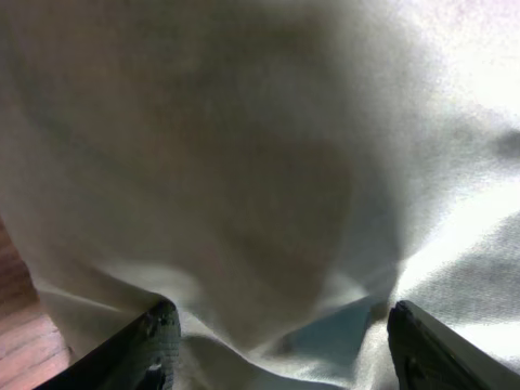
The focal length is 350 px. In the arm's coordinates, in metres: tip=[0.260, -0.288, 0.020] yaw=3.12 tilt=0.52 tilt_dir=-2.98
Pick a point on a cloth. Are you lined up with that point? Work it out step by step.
Cloth: at (290, 163)
Going straight down, the gripper lands at: (278, 315)
Error right in the image ~ 0.004 m
Error up in the image ~ 0.043 m
Image right, in the arm's axes = (cos(yaw), sin(yaw)) = (cos(3.12), sin(3.12)) = (-1.000, 0.022)
Image up, in the arm's axes = (-sin(yaw), cos(yaw)) = (-0.022, -1.000)
Move = error right * image right + error up * image up = 0.004 * (-1.000, 0.022) + 0.043 * (-0.022, -1.000) = (-0.005, -0.043) m
Goal = tip + move = (0.260, -0.288) + (-0.005, -0.043) = (0.255, -0.331) m
Distance to move = sqrt((-0.005)**2 + (-0.043)**2) = 0.043 m
Lined up (within 0.02 m)? 0.043 >= 0.02, so no
